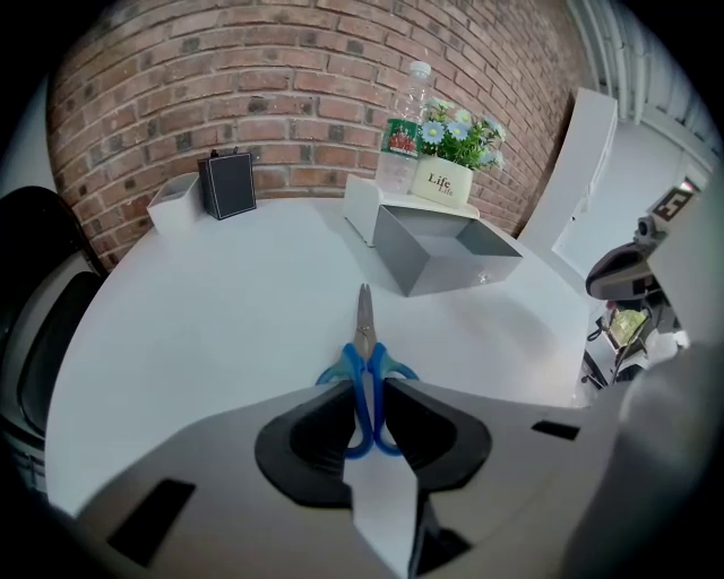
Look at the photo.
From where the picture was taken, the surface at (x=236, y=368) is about 10cm away.
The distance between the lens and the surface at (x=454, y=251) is 29cm.
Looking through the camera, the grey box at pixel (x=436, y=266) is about 16cm away.
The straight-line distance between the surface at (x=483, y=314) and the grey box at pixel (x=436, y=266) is 10cm.
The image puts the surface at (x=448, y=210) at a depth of 27cm.
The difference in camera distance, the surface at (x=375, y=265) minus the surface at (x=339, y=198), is -21cm.
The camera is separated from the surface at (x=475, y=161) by 22cm.
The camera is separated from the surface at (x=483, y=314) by 19cm.
